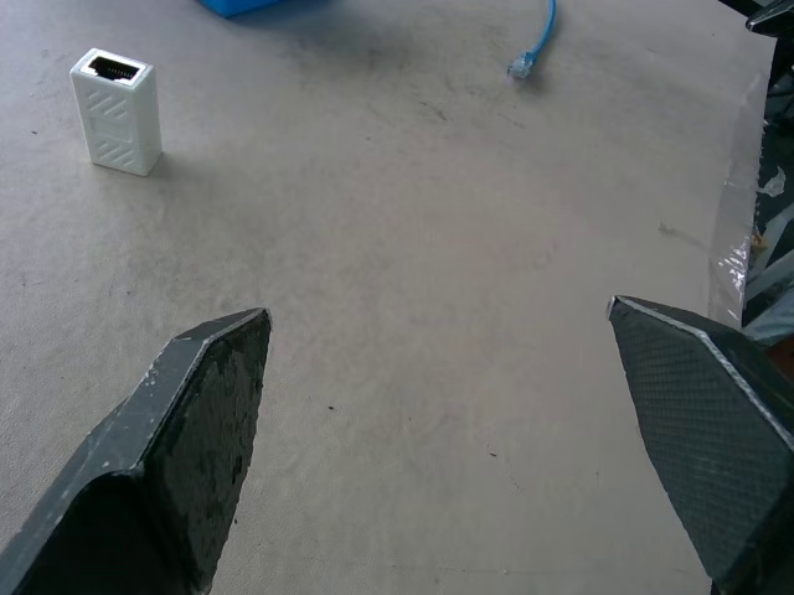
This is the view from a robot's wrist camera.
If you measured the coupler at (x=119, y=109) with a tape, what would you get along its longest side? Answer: 0.042 m
